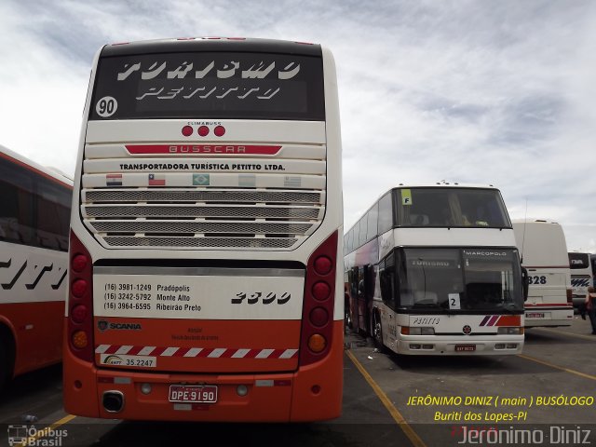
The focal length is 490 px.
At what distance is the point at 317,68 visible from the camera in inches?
197

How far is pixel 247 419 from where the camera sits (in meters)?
4.27

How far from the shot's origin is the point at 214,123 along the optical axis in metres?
4.70

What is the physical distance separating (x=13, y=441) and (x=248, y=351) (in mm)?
3002

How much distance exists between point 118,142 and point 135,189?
508 millimetres

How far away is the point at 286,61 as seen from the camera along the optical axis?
5051 millimetres

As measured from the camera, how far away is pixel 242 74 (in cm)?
498

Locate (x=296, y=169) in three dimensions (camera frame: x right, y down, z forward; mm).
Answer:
(-13, -511, 4633)

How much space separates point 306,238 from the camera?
4.52 m

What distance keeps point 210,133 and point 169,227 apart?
3.18 ft

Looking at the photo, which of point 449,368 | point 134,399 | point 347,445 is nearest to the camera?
point 134,399

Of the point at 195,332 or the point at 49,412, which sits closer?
the point at 195,332

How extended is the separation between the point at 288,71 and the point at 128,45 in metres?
1.67

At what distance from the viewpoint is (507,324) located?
395 inches

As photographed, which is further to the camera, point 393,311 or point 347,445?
point 393,311

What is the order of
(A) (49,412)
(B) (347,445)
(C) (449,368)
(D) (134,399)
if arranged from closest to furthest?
(D) (134,399) → (B) (347,445) → (A) (49,412) → (C) (449,368)

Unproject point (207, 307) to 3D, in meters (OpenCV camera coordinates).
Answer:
(-0.81, 0.75, 4.39)

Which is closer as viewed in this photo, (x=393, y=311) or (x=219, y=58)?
(x=219, y=58)

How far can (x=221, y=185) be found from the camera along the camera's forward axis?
4.55m

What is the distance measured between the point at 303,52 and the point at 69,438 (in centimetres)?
480

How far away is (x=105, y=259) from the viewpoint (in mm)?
4504

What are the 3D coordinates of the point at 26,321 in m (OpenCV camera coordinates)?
(-3.98, 1.44, 7.23)

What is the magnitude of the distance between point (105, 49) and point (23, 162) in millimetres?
3325
